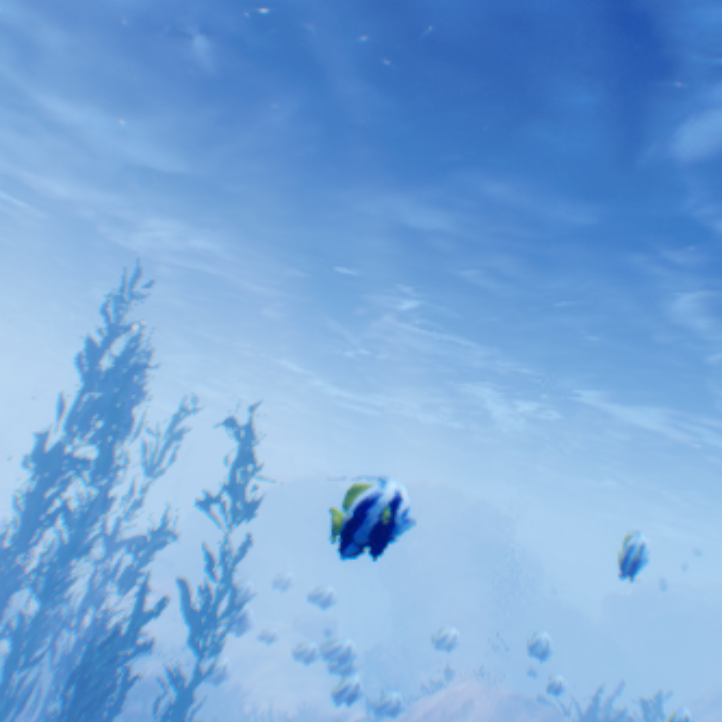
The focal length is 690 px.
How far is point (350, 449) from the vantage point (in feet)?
191

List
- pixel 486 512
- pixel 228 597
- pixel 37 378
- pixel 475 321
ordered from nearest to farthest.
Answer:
pixel 228 597, pixel 475 321, pixel 486 512, pixel 37 378

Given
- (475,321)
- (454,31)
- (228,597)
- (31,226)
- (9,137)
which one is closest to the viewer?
(454,31)

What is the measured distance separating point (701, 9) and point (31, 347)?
50.8 metres

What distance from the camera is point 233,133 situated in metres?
14.5

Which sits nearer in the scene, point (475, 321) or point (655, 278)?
point (655, 278)

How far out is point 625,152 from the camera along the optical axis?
35.9 ft

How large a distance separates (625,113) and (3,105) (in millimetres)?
13882

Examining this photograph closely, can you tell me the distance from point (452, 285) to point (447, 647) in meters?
8.82

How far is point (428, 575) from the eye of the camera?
36.6m

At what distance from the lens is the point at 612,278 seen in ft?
51.0

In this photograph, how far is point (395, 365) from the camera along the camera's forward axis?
2877 cm

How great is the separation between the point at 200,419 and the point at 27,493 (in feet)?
177

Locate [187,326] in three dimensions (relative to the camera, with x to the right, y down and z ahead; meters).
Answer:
(-7.43, -1.78, 32.33)

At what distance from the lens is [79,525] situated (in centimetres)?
1131

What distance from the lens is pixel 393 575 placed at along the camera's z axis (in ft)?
127

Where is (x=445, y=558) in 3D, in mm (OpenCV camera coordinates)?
(4596, 9836, 36923)

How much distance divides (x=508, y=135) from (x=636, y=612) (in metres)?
34.8

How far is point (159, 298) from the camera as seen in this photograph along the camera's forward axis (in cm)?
2901

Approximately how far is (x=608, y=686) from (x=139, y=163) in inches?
1257

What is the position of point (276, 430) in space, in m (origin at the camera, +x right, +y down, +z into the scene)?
(-6.32, 5.14, 58.67)

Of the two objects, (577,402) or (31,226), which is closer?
(31,226)

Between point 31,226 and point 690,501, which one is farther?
point 690,501
